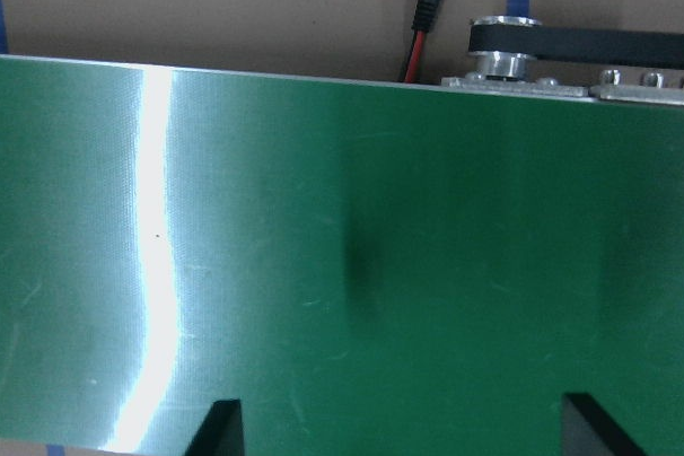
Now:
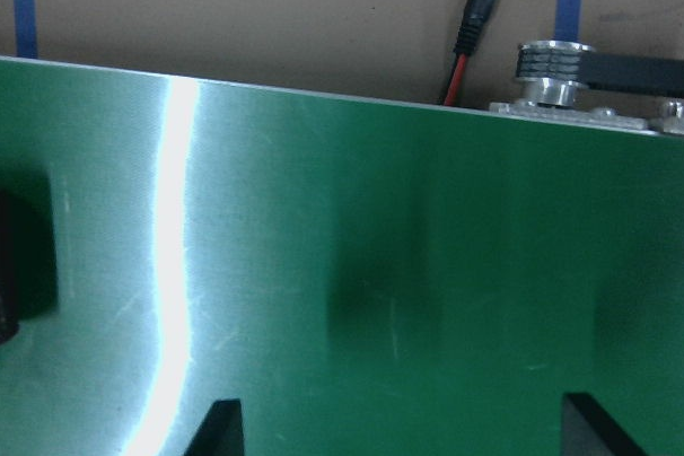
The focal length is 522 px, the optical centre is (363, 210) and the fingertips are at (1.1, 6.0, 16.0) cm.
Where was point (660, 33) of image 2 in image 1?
[606, 3]
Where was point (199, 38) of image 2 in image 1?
[169, 26]
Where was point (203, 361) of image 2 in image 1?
[195, 336]
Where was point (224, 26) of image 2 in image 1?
[192, 13]
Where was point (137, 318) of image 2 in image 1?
[122, 298]
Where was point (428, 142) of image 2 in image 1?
[387, 117]
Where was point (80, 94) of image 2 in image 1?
[53, 86]
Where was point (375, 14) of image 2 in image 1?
out of view
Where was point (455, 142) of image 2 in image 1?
[410, 117]
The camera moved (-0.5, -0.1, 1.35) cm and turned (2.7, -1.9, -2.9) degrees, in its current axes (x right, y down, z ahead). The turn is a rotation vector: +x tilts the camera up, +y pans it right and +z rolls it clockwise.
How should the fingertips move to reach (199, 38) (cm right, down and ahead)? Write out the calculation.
Match in image 1: (169, 26)
Lens distortion: small
Without the rotation = (169, 26) rotated by (-2.7, 1.9, 2.9) degrees = (200, 46)
Shift in y = 46 − 38 = 8 px, too small to triangulate
Depth ≈ 23.5 cm
Right of the camera = (x − centre x) × depth / focal length = (199 − 363) × 23.5 / 522 = -7.4 cm
Down from the camera = (y − centre y) × depth / focal length = (38 − 210) × 23.5 / 522 = -7.7 cm
Offset = (right, down, depth) − fingertips = (-7.4, -7.7, 23.5) − (1.1, 6.0, 16.0) = (-8.5, -13.7, 7.5) cm
Between the fingers? no
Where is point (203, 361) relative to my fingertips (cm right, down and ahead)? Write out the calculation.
Match in image 1: (195, 336)
Lens distortion: small
Without the rotation = (195, 336) rotated by (-2.7, 1.9, 2.9) degrees = (205, 353)
Shift in y = 353 − 361 = -8 px, too small to triangulate
Depth ≈ 18.4 cm
Right of the camera = (x − centre x) × depth / focal length = (203 − 363) × 18.4 / 522 = -5.6 cm
Down from the camera = (y − centre y) × depth / focal length = (361 − 210) × 18.4 / 522 = 5.3 cm
Offset = (right, down, depth) − fingertips = (-5.6, 5.3, 18.4) − (1.1, 6.0, 16.0) = (-6.7, -0.7, 2.4) cm
Between the fingers? no
